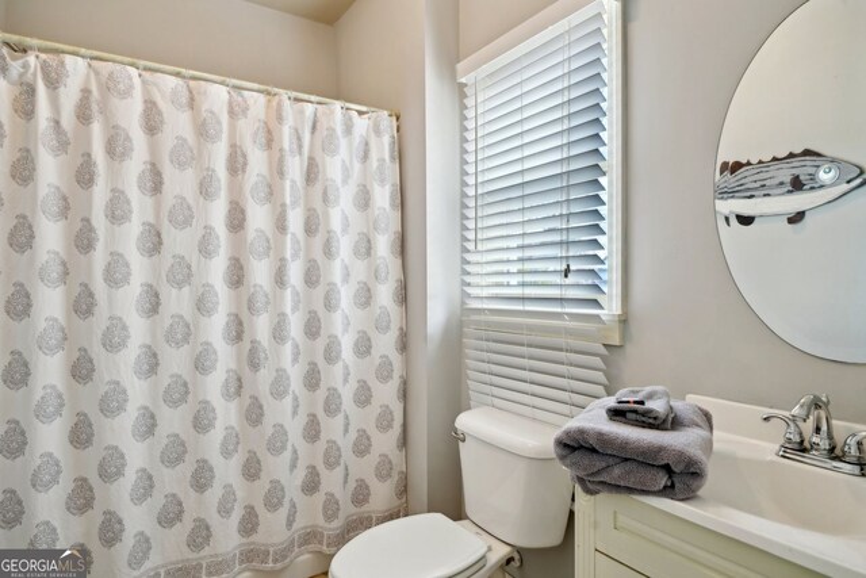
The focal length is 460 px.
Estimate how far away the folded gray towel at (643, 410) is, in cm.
86.7
